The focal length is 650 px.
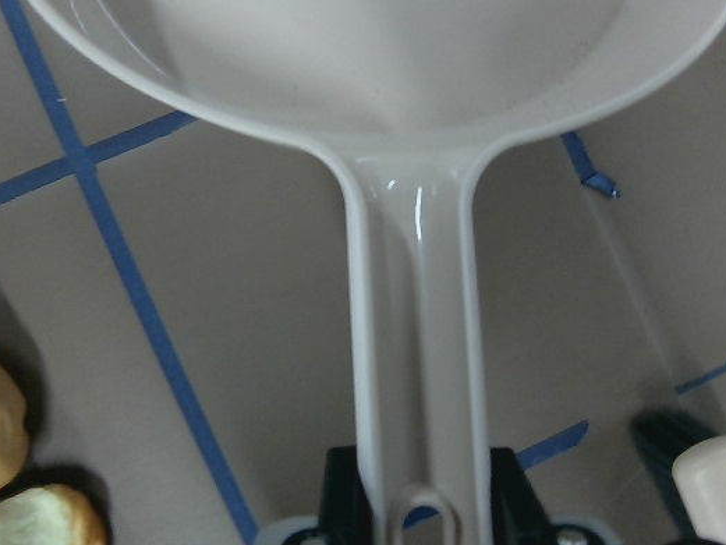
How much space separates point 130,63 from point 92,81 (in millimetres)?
177

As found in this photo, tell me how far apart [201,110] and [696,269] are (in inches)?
11.79

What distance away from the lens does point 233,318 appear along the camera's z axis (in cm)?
33.7

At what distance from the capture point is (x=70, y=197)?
1.093ft

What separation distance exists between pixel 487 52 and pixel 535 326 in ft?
0.58

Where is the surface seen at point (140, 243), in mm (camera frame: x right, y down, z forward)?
(-115, -15, 335)

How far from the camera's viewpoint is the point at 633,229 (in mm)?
350

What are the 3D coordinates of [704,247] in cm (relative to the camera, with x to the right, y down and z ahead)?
(18.7, -1.4, 35.2)

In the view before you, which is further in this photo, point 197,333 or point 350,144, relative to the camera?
point 197,333

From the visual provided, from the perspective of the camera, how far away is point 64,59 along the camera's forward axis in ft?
1.10

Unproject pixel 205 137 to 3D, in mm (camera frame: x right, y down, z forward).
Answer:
(-82, -71, 337)

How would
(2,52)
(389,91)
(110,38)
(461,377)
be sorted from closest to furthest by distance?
(461,377), (110,38), (389,91), (2,52)

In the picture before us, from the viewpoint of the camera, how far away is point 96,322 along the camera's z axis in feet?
1.09

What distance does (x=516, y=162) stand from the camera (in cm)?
34.6

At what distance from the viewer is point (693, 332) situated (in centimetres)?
35.1

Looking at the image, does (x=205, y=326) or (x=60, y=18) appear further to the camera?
(x=205, y=326)

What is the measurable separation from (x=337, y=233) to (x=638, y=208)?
16.4 cm

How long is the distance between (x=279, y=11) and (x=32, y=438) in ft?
0.83

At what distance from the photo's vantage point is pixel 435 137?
0.16 metres

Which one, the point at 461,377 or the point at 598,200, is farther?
the point at 598,200

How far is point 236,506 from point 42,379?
11.8 centimetres

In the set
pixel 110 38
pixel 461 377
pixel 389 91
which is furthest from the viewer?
pixel 389 91

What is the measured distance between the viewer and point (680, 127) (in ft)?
1.15
